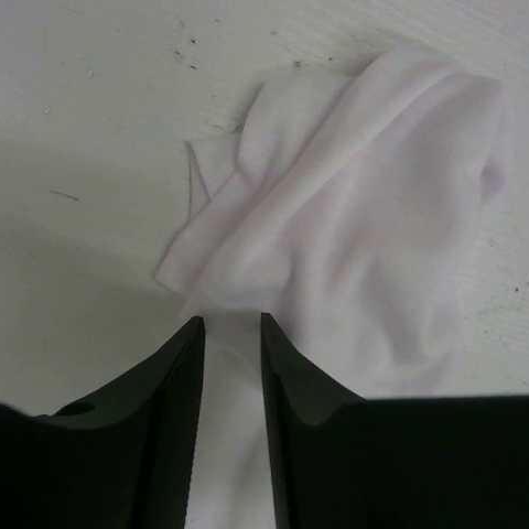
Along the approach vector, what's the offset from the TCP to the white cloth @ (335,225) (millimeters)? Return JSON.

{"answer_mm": 26}

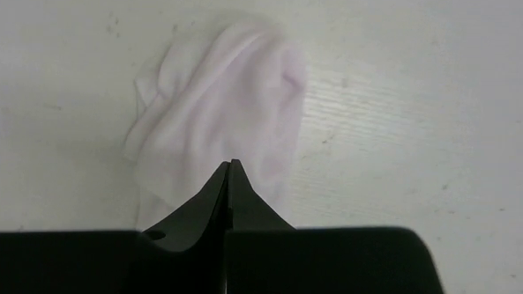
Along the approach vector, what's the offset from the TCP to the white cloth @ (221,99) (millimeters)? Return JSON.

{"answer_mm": 90}

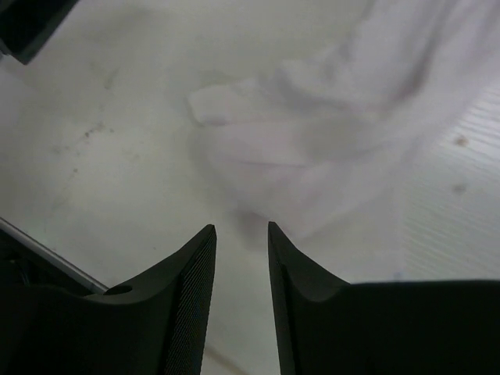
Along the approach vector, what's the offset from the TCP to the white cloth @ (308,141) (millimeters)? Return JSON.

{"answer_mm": 70}

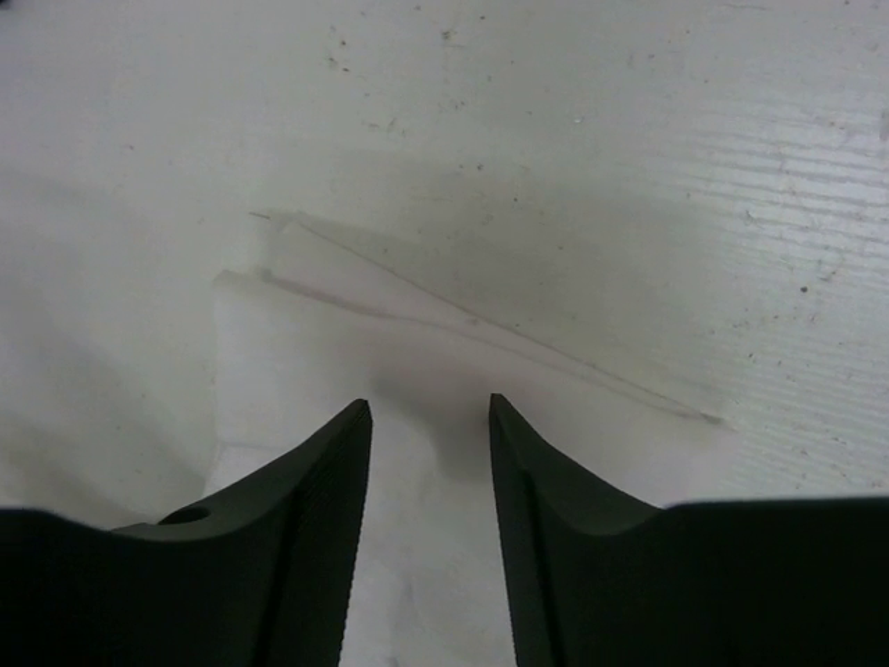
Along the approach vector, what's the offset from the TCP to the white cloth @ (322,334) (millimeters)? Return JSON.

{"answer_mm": 59}

